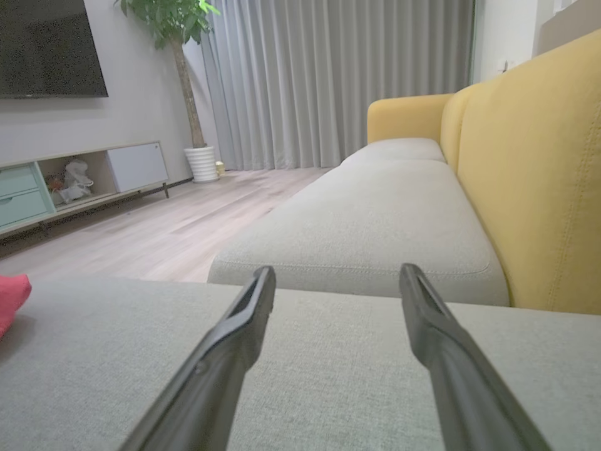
### Identify whichever of point [416, 72] and point [208, 34] lies farther from the camera.
point [208, 34]

### Identify whichever of point [175, 101] and point [101, 316] lies farther from the camera.
point [175, 101]

### Identify whichever of point [247, 189] and point [263, 102] lies farther from the camera.
point [263, 102]

### Camera distance of point [235, 162]?
4.23 metres

### Judging from the image, how far is point [208, 34] from point [416, 72]?
2.40 metres

